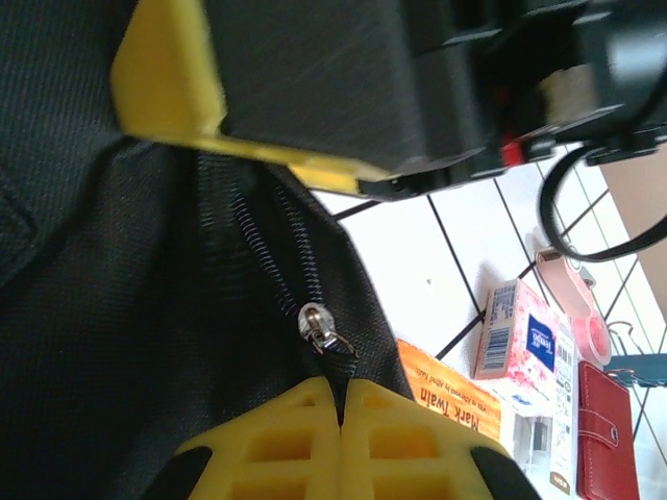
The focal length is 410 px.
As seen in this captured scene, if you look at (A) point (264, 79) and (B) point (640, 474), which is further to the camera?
(B) point (640, 474)

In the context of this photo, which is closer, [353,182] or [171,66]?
[171,66]

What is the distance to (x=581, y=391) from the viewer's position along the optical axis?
1.093 feet

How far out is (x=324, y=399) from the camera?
0.081 metres

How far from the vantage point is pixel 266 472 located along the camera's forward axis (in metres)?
0.059

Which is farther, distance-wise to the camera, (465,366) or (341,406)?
(465,366)

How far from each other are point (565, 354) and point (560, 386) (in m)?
0.029

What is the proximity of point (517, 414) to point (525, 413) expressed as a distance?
11 millimetres

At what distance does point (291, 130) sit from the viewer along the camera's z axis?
72 millimetres

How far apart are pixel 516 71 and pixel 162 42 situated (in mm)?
76

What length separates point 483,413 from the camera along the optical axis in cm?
22.5

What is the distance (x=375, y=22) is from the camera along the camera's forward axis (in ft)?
0.227

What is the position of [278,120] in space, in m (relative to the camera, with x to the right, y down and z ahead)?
(-0.009, -0.023, 0.072)

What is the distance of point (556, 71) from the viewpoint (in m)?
0.083

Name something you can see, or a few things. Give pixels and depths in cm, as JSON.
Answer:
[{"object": "metal zipper slider", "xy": [317, 327], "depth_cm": 10.5}]

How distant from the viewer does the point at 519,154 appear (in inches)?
3.95

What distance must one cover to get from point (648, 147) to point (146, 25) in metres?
0.126

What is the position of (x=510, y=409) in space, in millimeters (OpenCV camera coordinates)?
(119, 105, 273)
